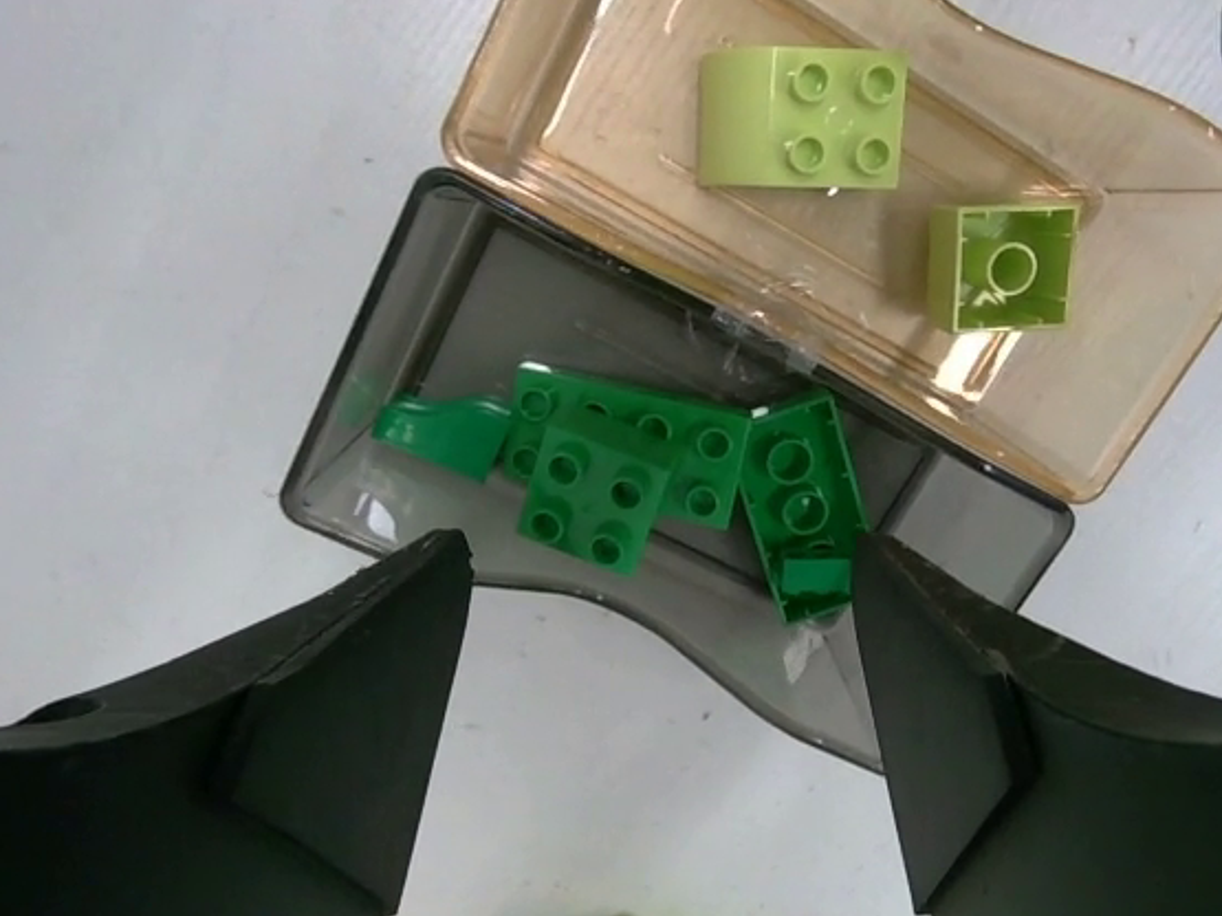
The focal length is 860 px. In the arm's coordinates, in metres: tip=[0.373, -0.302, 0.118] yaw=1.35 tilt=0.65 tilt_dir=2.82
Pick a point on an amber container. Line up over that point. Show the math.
Amber container: pixel (604, 102)
Going straight down, the gripper lands at: (644, 469)
Offset right in the image ≈ -0.007 m
Offset up in the image ≈ 0.087 m
Image right, in the arm's axes = (cos(yaw), sin(yaw)) = (cos(1.35), sin(1.35)) = (0.219, 0.976)
Image up, in the arm's axes = (-sin(yaw), cos(yaw)) = (-0.976, 0.219)
Move = offset right · image right + offset up · image up = -0.007 · (0.219, 0.976) + 0.087 · (-0.976, 0.219) = (-0.086, 0.012) m
Target = tip + move = (0.373, -0.302) + (-0.086, 0.012) = (0.287, -0.290) m
Length of the move = √((-0.086)² + 0.012²) = 0.087 m
Lined up before moving (within 0.02 m)? 0.087 ≥ 0.02, so no
